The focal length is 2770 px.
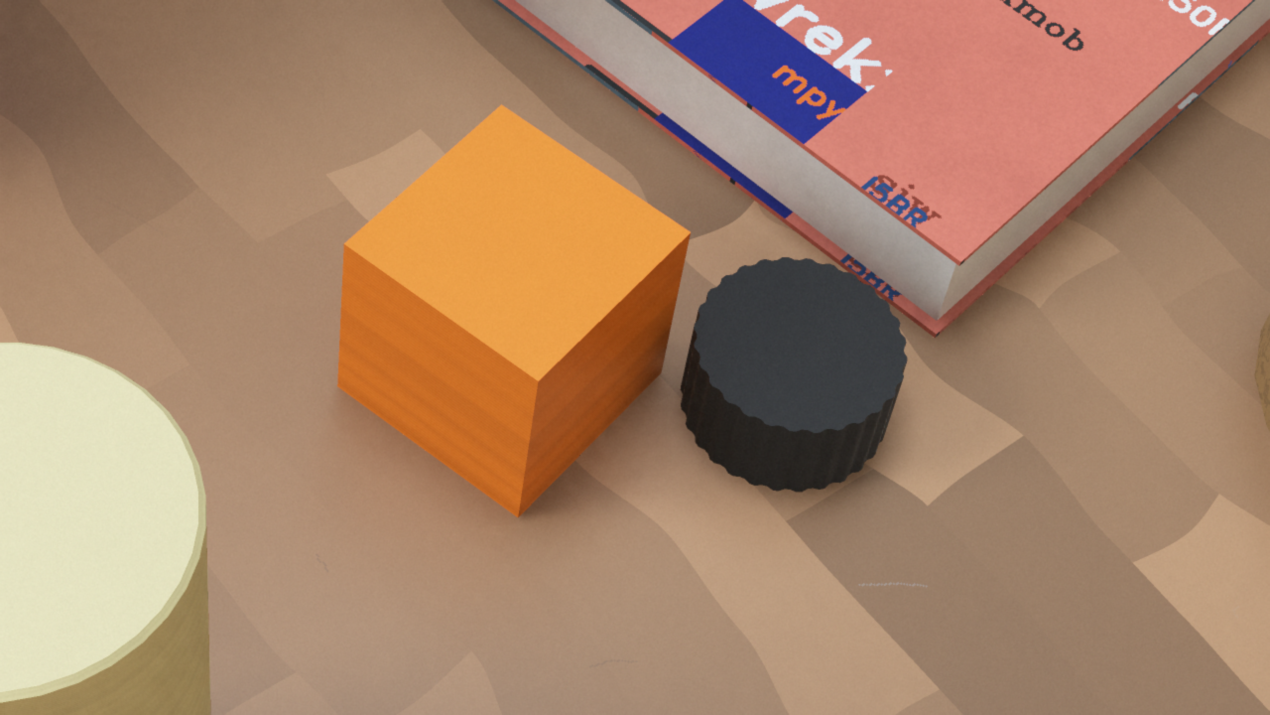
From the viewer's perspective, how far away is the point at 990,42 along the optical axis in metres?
0.428

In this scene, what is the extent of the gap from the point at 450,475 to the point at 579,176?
47mm

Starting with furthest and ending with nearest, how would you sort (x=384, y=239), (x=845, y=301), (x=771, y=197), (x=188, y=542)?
(x=771, y=197), (x=845, y=301), (x=384, y=239), (x=188, y=542)

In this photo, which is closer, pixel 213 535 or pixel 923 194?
pixel 213 535

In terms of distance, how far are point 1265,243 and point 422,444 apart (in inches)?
5.48

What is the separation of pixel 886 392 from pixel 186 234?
10.7cm

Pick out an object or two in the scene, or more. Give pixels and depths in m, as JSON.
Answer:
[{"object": "cap", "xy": [792, 373], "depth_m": 0.392}]

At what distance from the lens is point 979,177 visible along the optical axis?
0.412 metres

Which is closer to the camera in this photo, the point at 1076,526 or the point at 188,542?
the point at 188,542

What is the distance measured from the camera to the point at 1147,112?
439mm

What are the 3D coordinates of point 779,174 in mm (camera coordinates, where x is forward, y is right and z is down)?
(424, 22, -28)

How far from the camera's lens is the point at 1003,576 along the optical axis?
1.293 feet

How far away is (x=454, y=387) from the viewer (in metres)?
0.379

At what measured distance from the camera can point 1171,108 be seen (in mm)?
449

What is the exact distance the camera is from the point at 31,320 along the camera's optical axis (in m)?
0.401

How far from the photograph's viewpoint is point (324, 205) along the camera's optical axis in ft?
1.375

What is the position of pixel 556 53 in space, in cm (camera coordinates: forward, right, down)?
(44.2, -1.3, -4.9)
